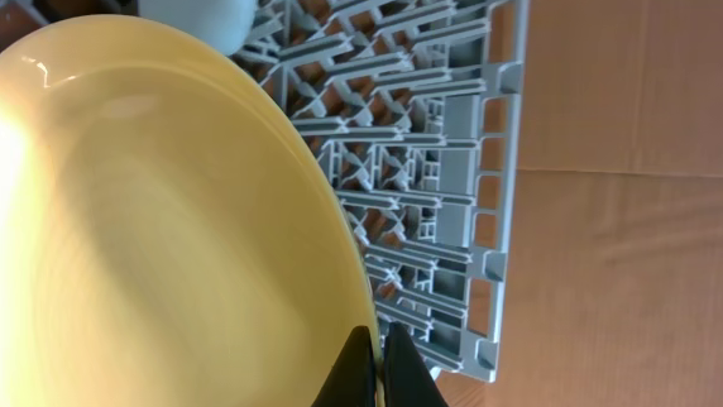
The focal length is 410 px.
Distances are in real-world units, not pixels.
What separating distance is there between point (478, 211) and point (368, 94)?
0.535 ft

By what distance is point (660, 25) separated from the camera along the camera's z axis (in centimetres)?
41.6

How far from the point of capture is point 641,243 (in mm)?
444

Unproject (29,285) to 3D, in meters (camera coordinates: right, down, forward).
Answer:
(-0.105, 0.026, 0.131)

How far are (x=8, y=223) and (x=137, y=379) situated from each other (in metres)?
0.064

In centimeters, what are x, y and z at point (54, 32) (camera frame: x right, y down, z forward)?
(-8.5, -4.8, 11.6)

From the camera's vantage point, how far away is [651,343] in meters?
0.444

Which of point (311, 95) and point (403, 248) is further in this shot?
point (403, 248)

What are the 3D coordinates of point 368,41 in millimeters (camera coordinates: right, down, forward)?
(6, -145, 367)

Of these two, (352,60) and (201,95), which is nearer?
(201,95)

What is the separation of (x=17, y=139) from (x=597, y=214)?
20.45 inches

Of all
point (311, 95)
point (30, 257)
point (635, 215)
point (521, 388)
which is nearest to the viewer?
point (30, 257)

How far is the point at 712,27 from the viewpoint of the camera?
1.267 feet

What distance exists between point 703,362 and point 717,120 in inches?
9.69

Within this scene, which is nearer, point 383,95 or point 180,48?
point 180,48

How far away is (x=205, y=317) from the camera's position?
12.3 cm

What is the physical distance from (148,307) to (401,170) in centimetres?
30.7

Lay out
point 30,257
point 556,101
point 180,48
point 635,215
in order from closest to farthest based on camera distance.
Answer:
point 180,48 → point 30,257 → point 635,215 → point 556,101

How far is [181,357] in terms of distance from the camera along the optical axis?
12.5 centimetres

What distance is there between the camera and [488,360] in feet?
1.401

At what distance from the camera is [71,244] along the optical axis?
0.129 m

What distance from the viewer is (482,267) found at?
42.3cm

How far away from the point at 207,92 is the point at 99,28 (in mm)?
35
